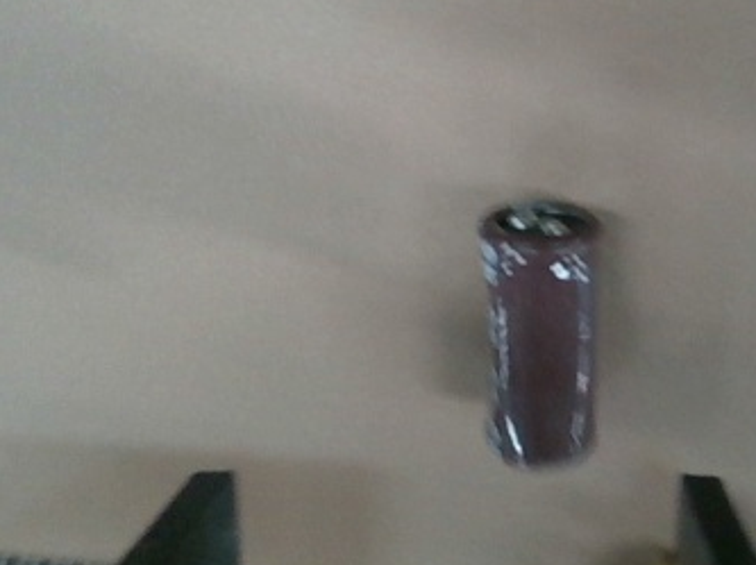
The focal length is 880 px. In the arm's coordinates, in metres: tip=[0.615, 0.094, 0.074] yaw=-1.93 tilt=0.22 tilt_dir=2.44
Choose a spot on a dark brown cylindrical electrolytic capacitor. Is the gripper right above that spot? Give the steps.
Dark brown cylindrical electrolytic capacitor: at (536, 243)
Spot straight below the gripper: (485, 386)
Gap right in the picture ~ 0.013 m
Gap up in the picture ~ 0.038 m
Picture right, in the arm's axes = (cos(yaw), sin(yaw)) = (cos(-1.93), sin(-1.93)) = (-0.352, -0.936)
Picture up, in the arm's axes = (-sin(yaw), cos(yaw)) = (0.936, -0.352)
Move = gap right * picture right + gap up * picture up = 0.013 * (-0.352, -0.936) + 0.038 * (0.936, -0.352) = (0.031, -0.026) m
Goal = tip + move = (0.615, 0.094) + (0.031, -0.026) = (0.646, 0.068) m
Distance to move = sqrt(0.031**2 + (-0.026)**2) = 0.040 m
Lined up (within 0.02 m)? 0.040 >= 0.02, so no
